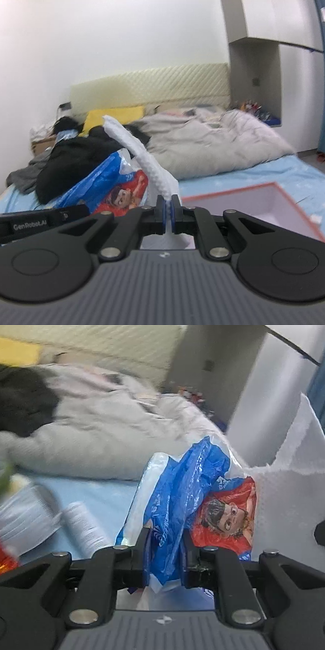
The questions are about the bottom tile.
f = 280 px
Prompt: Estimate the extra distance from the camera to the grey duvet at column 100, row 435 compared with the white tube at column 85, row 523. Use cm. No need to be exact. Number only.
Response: 23

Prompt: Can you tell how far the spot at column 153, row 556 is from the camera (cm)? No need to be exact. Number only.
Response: 15

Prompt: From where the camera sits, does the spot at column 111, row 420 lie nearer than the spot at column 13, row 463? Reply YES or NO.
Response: NO

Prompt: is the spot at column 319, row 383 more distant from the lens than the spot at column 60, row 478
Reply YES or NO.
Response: YES

